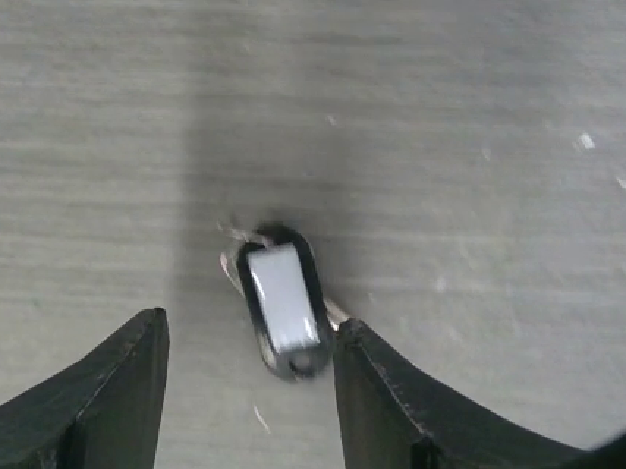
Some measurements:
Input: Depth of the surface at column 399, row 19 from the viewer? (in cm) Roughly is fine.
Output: 17 cm
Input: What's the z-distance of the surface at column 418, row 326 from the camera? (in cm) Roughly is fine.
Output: 19 cm
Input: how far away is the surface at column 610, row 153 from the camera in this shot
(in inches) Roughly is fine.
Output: 7 in
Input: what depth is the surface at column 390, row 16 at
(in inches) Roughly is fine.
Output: 7 in
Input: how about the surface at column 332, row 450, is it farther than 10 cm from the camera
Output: yes
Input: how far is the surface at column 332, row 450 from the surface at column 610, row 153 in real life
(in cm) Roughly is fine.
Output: 12 cm
